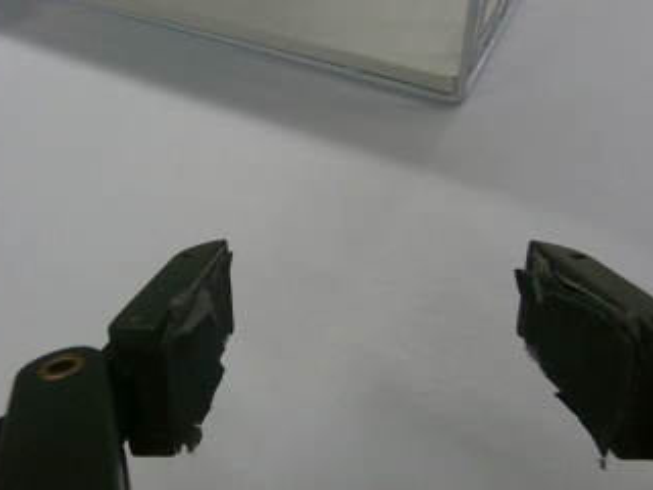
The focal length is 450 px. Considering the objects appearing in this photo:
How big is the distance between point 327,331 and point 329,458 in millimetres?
44

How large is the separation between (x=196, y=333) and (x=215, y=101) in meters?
0.190

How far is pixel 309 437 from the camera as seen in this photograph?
150 millimetres

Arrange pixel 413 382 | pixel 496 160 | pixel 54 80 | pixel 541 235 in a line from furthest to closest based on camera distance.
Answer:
pixel 54 80, pixel 496 160, pixel 541 235, pixel 413 382

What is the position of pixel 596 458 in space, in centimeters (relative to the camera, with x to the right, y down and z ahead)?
(8.4, 6.6, 13.5)

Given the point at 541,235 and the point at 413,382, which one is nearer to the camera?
the point at 413,382

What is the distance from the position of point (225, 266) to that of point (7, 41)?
0.307 meters

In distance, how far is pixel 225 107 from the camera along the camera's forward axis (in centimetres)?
23.7

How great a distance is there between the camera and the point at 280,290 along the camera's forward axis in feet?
0.588

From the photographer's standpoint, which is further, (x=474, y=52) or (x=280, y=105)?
(x=280, y=105)

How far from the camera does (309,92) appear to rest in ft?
0.764

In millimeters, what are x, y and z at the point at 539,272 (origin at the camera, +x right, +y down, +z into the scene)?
(44, 6, 90)

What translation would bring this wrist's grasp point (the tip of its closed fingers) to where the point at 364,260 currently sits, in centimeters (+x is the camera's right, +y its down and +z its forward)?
(0.4, 0.0, 6.9)

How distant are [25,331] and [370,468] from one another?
150 mm

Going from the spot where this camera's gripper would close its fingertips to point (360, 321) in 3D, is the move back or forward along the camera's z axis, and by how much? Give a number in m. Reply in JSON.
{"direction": "forward", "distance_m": 0.056}

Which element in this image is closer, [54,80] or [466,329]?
[466,329]

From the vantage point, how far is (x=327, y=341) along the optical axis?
0.166 m

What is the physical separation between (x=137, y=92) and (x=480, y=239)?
20.3 cm

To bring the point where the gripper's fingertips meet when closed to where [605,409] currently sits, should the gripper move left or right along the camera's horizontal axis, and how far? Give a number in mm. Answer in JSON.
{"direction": "right", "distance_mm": 34}

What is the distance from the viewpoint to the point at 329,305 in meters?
0.173

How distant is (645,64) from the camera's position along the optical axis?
21.1cm

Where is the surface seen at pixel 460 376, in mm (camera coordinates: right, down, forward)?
(47, 46, 153)

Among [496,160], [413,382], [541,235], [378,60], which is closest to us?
[413,382]

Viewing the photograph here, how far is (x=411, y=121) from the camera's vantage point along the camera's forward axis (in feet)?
0.701

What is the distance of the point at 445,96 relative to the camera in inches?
8.40

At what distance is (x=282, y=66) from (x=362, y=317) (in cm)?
15.3

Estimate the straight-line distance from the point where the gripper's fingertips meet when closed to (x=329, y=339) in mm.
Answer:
62
